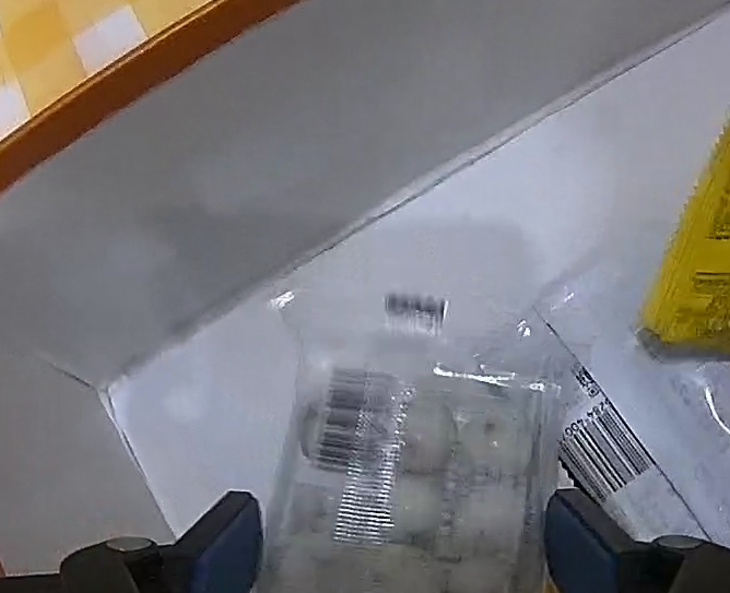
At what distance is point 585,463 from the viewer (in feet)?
0.63

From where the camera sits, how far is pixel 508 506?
0.470ft

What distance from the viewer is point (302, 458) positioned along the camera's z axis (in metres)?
0.15

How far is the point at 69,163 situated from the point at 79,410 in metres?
0.09

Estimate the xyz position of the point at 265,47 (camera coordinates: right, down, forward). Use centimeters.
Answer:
(-2.2, -5.3, 16.9)

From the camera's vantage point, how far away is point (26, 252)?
0.18 meters

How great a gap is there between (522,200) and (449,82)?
0.169 ft

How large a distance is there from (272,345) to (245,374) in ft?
0.04

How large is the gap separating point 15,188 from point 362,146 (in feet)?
0.31

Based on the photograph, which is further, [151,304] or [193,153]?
[151,304]

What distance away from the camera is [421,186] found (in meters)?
0.25

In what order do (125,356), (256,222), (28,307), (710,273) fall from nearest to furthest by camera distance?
1. (710,273)
2. (28,307)
3. (256,222)
4. (125,356)

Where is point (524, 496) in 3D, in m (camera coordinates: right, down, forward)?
(0.029, 0.036, 0.144)

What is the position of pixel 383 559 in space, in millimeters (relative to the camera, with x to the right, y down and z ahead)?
(3, 47, 141)

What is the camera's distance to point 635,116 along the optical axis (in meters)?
0.25

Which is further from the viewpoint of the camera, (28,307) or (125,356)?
(125,356)

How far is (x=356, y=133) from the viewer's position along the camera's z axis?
21.4 centimetres

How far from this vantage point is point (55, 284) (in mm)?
196

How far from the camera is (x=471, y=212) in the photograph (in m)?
0.25

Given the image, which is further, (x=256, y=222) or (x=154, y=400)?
(x=154, y=400)

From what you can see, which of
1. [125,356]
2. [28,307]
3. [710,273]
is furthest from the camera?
[125,356]

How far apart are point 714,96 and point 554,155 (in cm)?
6.0

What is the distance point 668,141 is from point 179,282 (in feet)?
0.52
